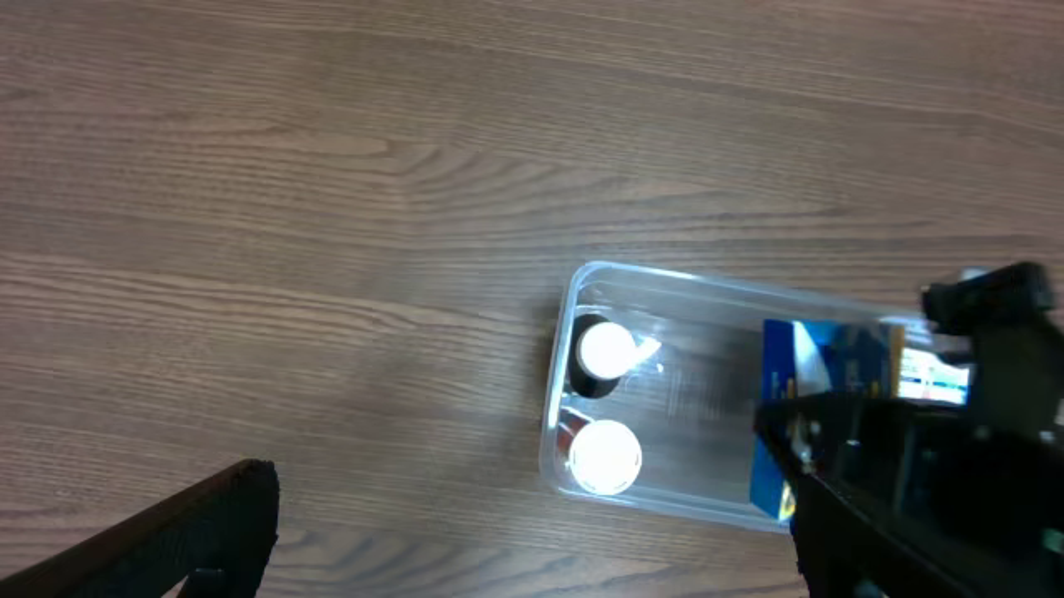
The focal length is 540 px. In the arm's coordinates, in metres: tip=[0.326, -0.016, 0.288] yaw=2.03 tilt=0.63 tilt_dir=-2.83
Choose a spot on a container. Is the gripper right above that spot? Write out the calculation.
Container: at (682, 399)
Going straight down, the gripper lands at: (487, 415)
Error right in the image: about 0.143 m
Error up in the image: about 0.012 m
Image right, in the arm's axes = (cos(yaw), sin(yaw)) = (cos(2.03), sin(2.03)) = (-0.443, 0.896)
Image up, in the arm's axes = (-sin(yaw), cos(yaw)) = (-0.896, -0.443)
Move = error right * image right + error up * image up = 0.143 * (-0.443, 0.896) + 0.012 * (-0.896, -0.443) = (-0.074, 0.123) m
New position = tip + move = (0.326, -0.016) + (-0.074, 0.123) = (0.252, 0.107) m
Distance to move = sqrt((-0.074)^2 + 0.123^2) = 0.144 m
Lined up (within 0.02 m)? 0.144 >= 0.02, so no
